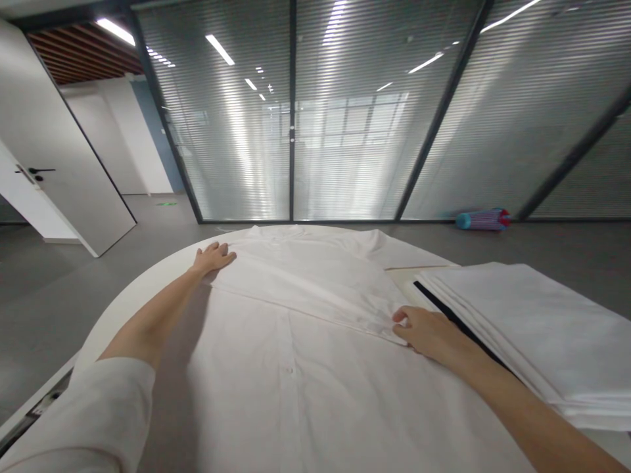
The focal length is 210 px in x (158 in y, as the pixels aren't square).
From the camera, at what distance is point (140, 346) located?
0.224m

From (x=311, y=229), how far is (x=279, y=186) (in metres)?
4.350

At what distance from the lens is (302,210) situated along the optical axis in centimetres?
412.5

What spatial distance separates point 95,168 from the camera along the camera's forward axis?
155.4cm

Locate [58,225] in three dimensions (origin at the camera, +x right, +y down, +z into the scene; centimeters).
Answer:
(-206.1, -12.5, 121.0)

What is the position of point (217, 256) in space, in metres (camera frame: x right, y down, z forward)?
(-0.257, 0.069, 0.508)

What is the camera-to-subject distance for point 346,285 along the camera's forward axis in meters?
0.484

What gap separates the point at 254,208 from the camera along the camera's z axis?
16.072ft

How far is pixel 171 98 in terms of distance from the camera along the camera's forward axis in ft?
5.861

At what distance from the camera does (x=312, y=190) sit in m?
4.428

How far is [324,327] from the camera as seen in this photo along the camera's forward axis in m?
0.376

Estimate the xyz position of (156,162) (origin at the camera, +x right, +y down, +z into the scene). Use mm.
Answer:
(-2654, -1696, 2965)

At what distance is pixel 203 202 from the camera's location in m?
3.364

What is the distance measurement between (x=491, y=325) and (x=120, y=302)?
64.2cm
